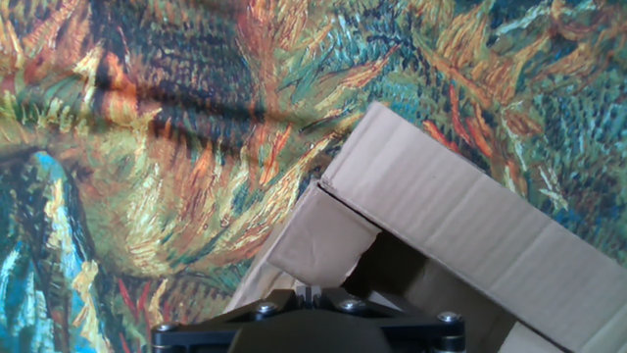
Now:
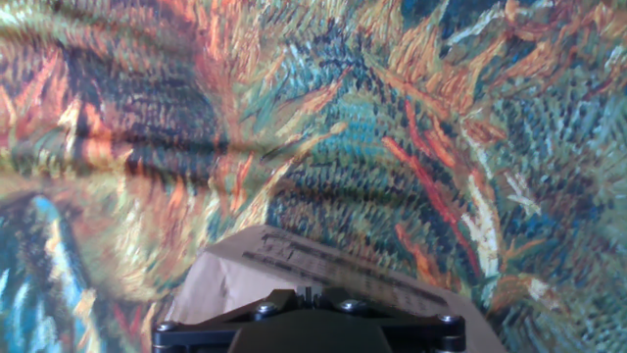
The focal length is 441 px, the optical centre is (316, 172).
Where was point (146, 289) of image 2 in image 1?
[157, 265]
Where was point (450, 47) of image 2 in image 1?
[497, 37]
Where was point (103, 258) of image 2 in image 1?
[110, 227]
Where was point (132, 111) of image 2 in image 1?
[161, 66]
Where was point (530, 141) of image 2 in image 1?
[564, 138]
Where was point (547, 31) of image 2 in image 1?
[588, 33]
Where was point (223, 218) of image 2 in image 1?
[251, 191]
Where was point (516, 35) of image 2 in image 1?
[560, 33]
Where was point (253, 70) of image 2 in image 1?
[297, 36]
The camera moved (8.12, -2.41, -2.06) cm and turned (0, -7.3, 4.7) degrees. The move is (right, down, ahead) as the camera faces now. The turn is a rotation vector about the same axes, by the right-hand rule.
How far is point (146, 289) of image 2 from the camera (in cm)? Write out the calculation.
Match in image 1: (157, 265)
Lens distortion: small
Corrected for the turn = (157, 265) rotated by (0, 7.3, -4.7) degrees = (226, 272)
Shift in x = 226 − 146 = 80 px
Pixels from centre = 226 − 316 = -90 px
Depth = (focal length × move right − pixels from centre × move ahead) / shift = (441 × 8.12 − (-90) × (-2.06)) / 80 = (3580.92 − 185.4) / 80 = 3395.52 / 80 = 42.4 cm
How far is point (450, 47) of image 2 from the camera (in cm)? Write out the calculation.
Match in image 1: (497, 37)
Lens distortion: small
Corrected for the turn = (497, 37) rotated by (0, 7.3, -4.7) degrees = (554, 11)
Shift in x = 554 − 450 = 104 px
Pixels from centre = 554 − 316 = 238 px
Depth = (focal length × move right − pixels from centre × move ahead) / shift = (441 × 8.12 − 238 × (-2.06)) / 104 = (3580.92 − (-490.28)) / 104 = 4071.2 / 104 = 39.1 cm
